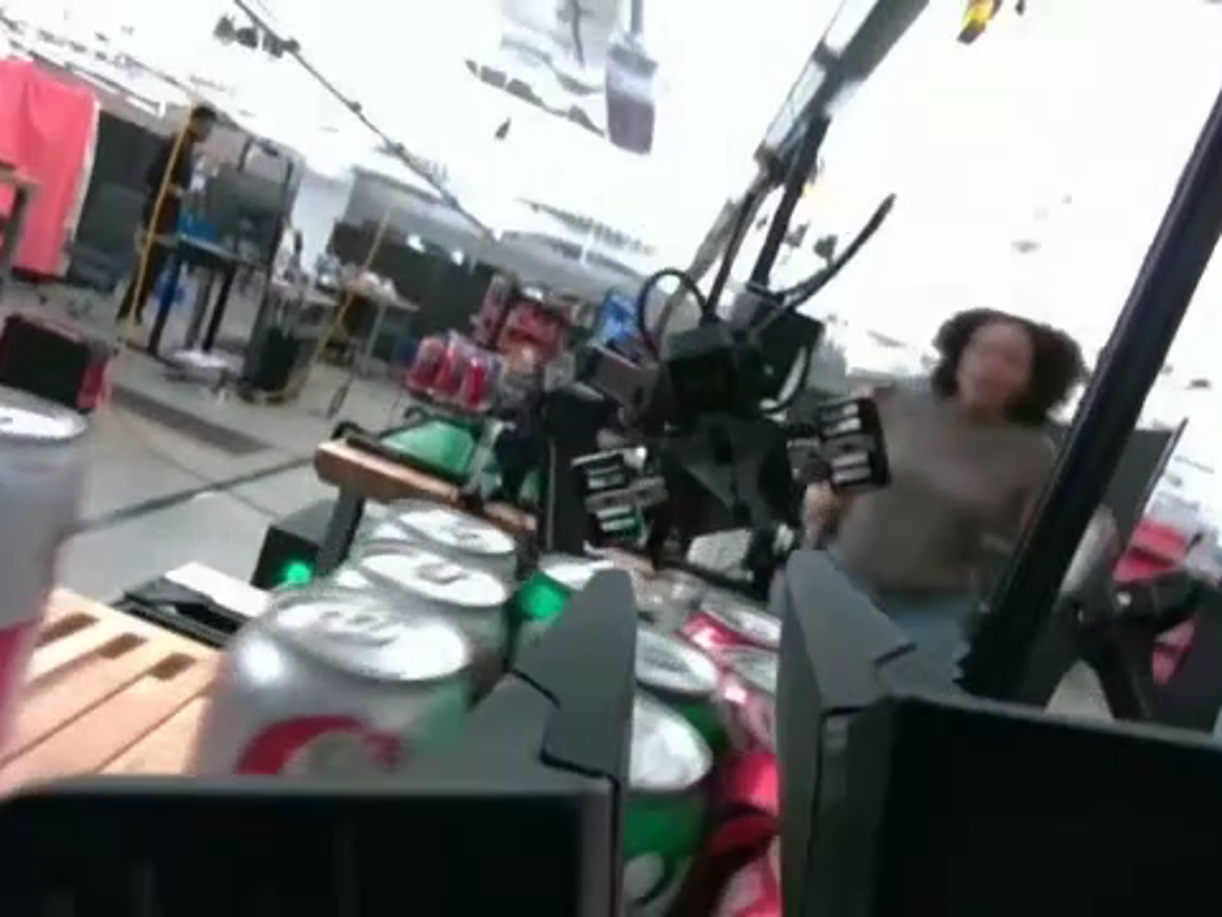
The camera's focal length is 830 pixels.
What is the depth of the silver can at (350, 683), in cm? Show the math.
Actual size ≈ 6.2 cm
Edge pixels: (215, 683), (467, 683)
Size in the image = 467 − 215 = 252 px
Distance = focal length × actual size / size in the image = 830 × 6.2 / 252 = 20.4 cm
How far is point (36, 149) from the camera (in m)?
5.166
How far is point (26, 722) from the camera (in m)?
0.329
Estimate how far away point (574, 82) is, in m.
4.987
